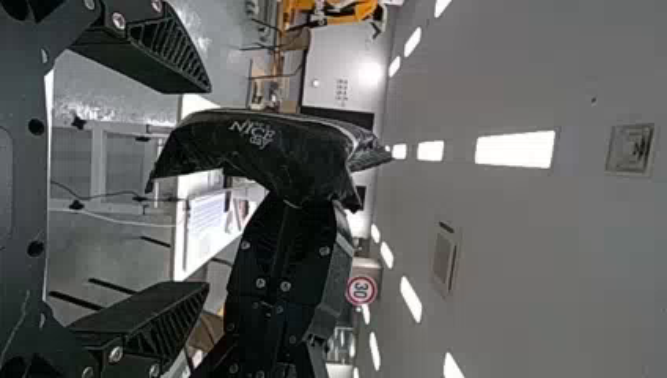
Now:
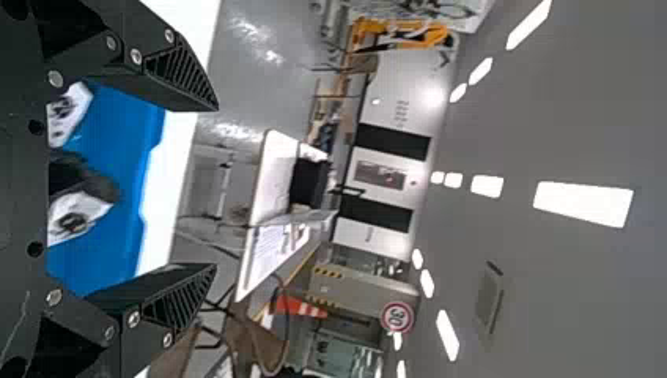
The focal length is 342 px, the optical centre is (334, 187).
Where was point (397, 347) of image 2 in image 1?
[367, 321]
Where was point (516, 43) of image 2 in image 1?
[442, 9]
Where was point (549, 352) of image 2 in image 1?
[502, 294]
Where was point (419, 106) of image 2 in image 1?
[358, 83]
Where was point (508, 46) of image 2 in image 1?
[436, 13]
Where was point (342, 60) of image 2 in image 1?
[273, 38]
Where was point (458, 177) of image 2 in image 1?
[403, 147]
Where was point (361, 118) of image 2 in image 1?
[303, 102]
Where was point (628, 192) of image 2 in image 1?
[551, 134]
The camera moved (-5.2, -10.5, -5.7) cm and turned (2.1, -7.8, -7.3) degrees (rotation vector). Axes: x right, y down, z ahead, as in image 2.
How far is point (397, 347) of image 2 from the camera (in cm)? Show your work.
In image 1: (367, 321)
Lens distortion: small
Corrected for the turn = (367, 321) rotated by (-2.1, 7.8, 7.3) degrees = (397, 345)
Disparity in y = 345 - 347 = -2 px, too small to triangulate
Estimated depth ≈ 871.5 cm
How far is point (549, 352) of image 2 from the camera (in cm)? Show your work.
In image 1: (502, 294)
Lens distortion: small
Corrected for the turn = (502, 294) rotated by (-2.1, 7.8, 7.3) degrees = (549, 343)
Disparity in y = 343 - 352 = -9 px, too small to triangulate
Estimated depth ≈ 269.0 cm
